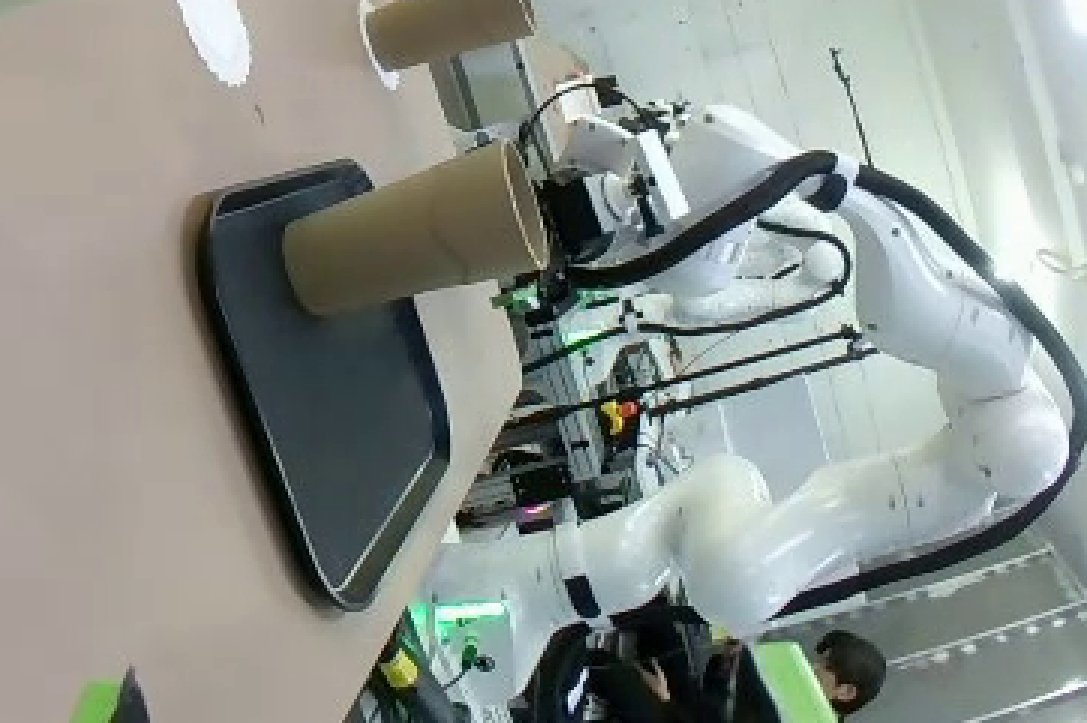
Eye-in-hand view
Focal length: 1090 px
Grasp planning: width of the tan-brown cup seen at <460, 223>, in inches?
3 inches
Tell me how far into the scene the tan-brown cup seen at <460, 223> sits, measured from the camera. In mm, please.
648 millimetres
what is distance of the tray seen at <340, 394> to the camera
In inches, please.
31 inches
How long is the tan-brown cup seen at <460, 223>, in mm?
166 millimetres
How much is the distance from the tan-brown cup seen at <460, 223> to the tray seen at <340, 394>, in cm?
19 centimetres
